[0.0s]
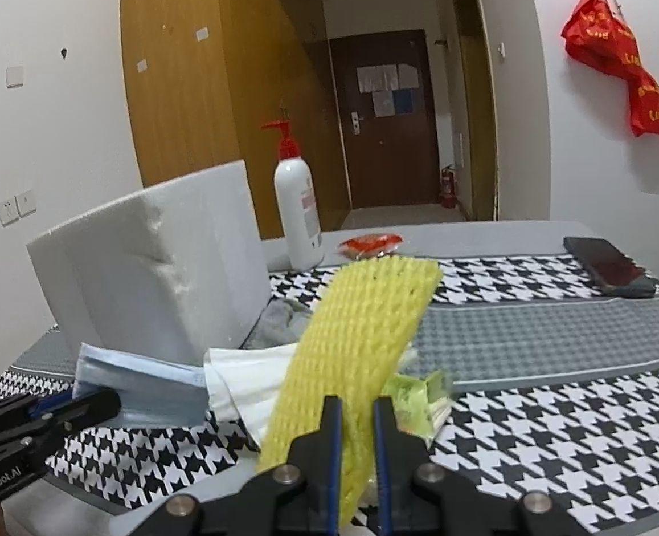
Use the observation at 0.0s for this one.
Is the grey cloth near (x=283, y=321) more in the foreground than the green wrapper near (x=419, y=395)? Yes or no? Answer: No.
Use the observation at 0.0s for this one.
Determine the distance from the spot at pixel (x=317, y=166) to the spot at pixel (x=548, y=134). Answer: It comes to 189.8 cm.
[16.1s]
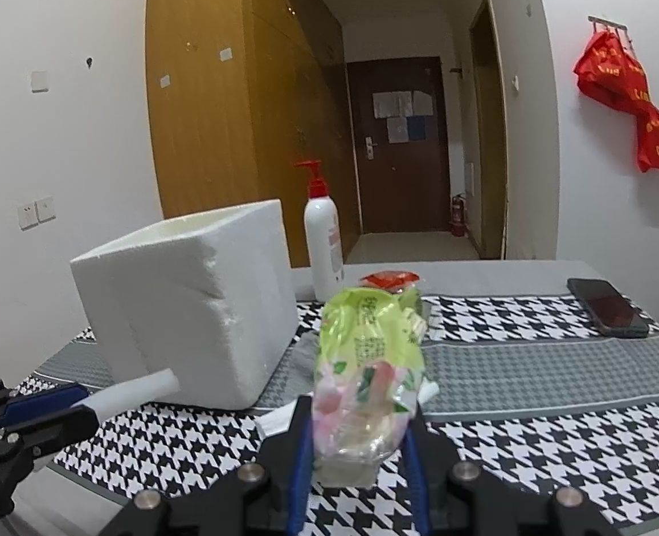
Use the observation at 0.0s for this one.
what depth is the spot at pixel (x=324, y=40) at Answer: The spot at pixel (x=324, y=40) sits about 308.7 cm away.
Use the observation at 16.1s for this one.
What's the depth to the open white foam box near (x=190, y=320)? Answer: It's roughly 25.8 cm from the lens.
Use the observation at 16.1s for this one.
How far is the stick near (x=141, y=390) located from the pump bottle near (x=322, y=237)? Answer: The distance is about 33.5 cm.
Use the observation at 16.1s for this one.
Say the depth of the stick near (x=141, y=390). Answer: Around 15.0 cm.
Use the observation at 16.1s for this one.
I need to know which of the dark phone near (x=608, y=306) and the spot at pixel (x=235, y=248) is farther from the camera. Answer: The dark phone near (x=608, y=306), I'd say.
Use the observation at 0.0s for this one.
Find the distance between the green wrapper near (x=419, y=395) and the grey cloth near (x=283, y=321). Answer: Roughly 15.1 cm in a straight line.
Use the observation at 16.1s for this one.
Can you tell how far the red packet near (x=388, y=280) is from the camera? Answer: Depth: 47.7 cm.
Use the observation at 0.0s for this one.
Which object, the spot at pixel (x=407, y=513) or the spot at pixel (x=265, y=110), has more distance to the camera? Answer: Probably the spot at pixel (x=265, y=110).
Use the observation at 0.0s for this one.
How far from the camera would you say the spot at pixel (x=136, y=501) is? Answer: Maybe 15.7 cm.
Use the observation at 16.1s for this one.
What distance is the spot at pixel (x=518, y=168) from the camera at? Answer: 161.7 cm.
